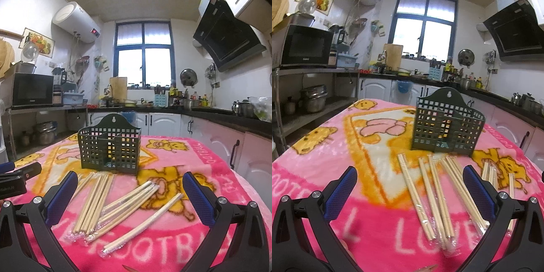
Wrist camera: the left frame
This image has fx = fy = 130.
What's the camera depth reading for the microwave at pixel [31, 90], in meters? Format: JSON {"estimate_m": 0.704}
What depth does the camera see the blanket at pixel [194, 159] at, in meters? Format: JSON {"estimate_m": 0.453}
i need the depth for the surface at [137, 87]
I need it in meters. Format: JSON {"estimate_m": 2.139}
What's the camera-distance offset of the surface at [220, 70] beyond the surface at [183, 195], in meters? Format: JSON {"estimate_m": 0.962}
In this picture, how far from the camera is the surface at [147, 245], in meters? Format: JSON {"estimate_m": 0.131}
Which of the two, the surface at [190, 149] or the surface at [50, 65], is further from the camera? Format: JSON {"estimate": "surface at [50, 65]"}
